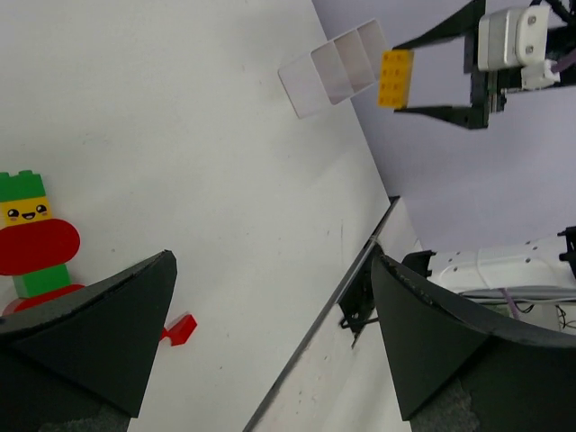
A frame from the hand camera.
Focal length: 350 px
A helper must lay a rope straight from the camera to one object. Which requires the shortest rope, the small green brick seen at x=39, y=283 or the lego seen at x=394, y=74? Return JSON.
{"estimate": "the small green brick"}
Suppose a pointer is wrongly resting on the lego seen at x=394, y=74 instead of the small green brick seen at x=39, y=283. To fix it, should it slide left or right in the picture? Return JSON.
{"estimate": "left"}
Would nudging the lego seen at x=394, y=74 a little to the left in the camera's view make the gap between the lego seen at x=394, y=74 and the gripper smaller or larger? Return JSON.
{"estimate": "smaller"}
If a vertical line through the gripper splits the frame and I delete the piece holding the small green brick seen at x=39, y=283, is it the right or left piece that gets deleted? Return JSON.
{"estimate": "left"}
